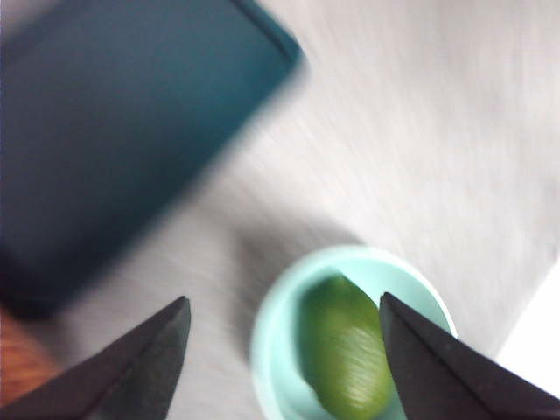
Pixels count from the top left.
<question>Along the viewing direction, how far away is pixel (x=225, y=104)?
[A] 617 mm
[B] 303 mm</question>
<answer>B</answer>
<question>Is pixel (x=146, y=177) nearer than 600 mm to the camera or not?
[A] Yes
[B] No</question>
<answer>A</answer>
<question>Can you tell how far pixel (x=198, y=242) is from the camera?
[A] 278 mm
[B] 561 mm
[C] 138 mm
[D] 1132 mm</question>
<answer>A</answer>
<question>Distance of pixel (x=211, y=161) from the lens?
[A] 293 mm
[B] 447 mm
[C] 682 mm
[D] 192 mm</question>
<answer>A</answer>
